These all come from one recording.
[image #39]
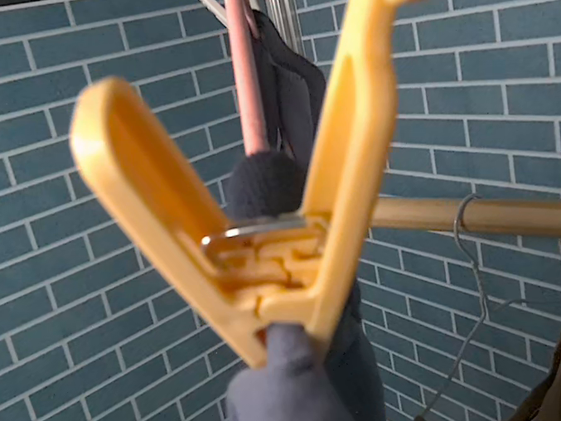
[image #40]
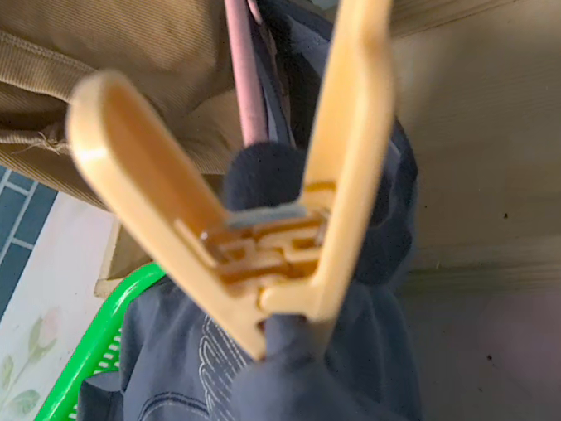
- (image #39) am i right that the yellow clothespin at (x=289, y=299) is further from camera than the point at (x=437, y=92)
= No
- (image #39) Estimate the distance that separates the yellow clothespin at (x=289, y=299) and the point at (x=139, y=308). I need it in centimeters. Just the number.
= 80.5
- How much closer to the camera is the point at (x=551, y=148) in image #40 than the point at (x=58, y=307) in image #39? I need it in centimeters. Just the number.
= 39.8
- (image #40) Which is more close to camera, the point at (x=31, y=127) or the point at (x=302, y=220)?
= point at (x=302, y=220)
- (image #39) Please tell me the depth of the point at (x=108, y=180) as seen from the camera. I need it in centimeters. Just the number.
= 6.6
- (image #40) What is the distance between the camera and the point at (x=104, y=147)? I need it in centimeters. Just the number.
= 6.6
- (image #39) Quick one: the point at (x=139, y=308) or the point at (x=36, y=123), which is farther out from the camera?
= point at (x=139, y=308)
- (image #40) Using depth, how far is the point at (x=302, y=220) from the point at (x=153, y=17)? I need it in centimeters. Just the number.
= 27.3
